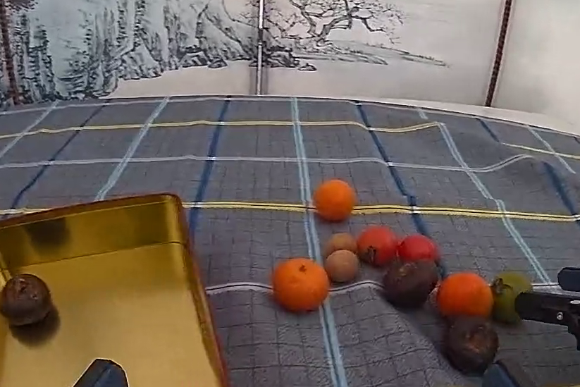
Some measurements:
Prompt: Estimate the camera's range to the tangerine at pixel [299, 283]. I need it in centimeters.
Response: ~28.6 cm.

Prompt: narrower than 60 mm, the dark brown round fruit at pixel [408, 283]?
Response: Yes.

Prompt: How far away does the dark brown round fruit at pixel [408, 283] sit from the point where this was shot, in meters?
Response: ~0.296 m.

